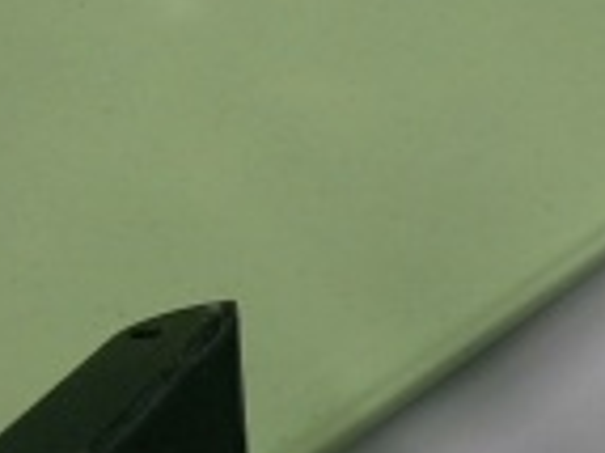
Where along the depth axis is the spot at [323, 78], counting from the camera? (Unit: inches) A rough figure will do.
Approx. 8 in
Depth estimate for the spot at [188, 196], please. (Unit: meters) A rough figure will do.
Approx. 0.18 m
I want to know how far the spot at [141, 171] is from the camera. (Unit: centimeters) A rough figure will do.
Approx. 18 cm
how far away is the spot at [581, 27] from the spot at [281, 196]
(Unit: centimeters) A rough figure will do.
Approx. 8 cm
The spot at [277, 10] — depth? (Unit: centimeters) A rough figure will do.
Approx. 21 cm
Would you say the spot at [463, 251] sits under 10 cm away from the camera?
Nope
